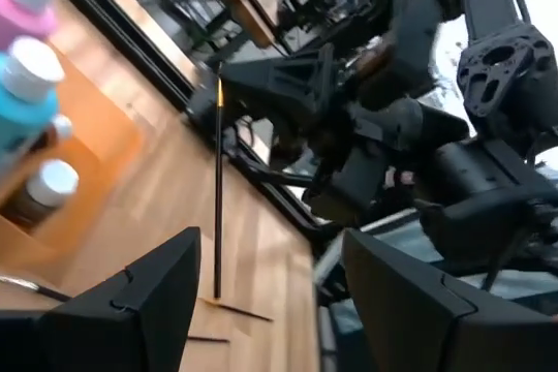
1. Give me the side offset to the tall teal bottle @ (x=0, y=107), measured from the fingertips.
Left 14 cm.
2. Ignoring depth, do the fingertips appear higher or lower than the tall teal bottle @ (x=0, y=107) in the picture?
Lower.
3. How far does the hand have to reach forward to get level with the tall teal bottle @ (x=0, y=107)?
9 cm.
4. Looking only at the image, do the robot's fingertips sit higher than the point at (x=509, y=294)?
Yes.
